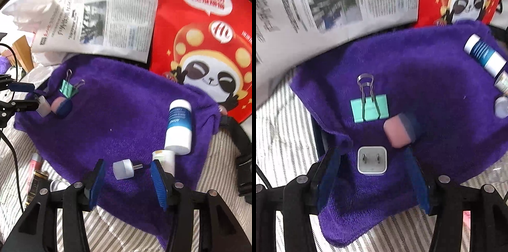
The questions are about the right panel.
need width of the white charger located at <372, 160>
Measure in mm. roughly 27 millimeters
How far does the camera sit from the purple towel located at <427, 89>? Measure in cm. roughly 20.2 centimeters
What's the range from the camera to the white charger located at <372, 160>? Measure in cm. roughly 13.9 centimeters
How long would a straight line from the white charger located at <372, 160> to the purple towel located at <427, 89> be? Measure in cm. roughly 12.2 centimeters
